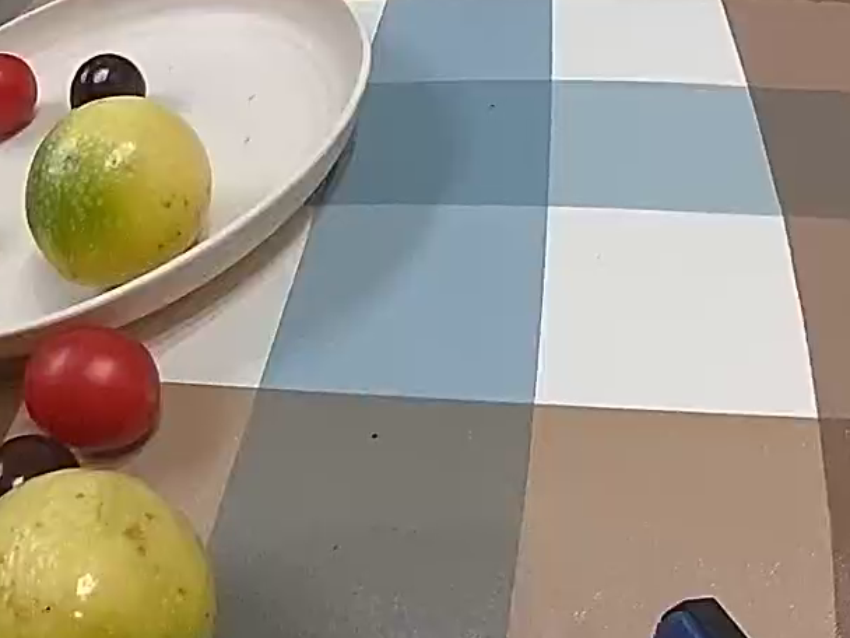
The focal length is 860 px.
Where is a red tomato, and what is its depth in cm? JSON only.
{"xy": [90, 384], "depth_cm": 18.5}
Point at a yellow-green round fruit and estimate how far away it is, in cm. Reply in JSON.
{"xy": [83, 579], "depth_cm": 12.9}
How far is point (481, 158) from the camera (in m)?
0.241
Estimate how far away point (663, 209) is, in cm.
21.3
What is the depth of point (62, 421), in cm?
18.7
